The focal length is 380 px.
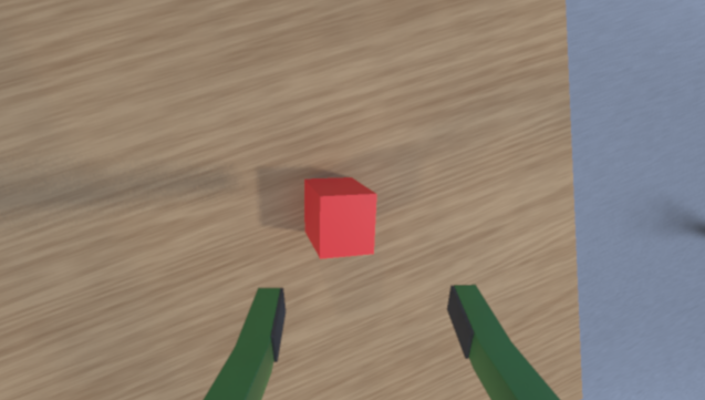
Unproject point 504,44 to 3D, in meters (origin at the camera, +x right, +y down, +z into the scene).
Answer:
(0.100, -0.102, 0.261)

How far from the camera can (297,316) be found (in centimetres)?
26.5

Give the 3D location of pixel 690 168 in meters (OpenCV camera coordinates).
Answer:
(1.372, -0.120, 1.592)

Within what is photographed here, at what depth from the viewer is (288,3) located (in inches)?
8.50

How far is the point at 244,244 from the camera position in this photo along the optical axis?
0.791 feet

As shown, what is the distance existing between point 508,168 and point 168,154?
9.13 inches

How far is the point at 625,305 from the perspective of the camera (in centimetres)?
170.2

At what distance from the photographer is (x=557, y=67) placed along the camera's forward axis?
10.93 inches

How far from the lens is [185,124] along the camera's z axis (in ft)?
0.704

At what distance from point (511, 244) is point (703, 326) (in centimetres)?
238.2

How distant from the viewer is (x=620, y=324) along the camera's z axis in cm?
172.6

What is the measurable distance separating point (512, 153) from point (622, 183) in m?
1.529

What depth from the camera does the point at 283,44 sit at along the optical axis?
220mm
